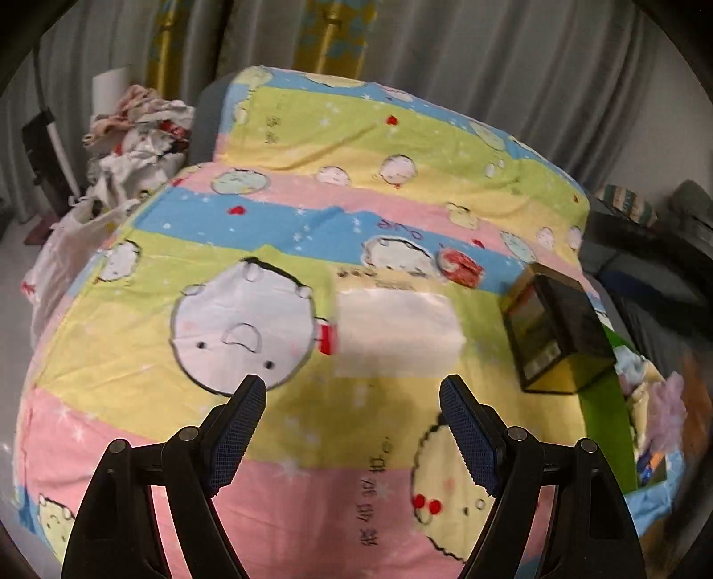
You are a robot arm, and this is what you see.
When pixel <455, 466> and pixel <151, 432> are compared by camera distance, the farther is pixel <455, 466>.
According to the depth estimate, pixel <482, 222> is 0.529 m from the camera.
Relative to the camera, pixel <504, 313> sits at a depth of 0.346 m.
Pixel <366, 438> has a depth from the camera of 0.211 m.
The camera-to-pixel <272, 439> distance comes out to 0.192 m.
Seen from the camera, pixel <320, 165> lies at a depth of 0.499 m.
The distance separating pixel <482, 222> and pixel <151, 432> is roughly 0.641 m.
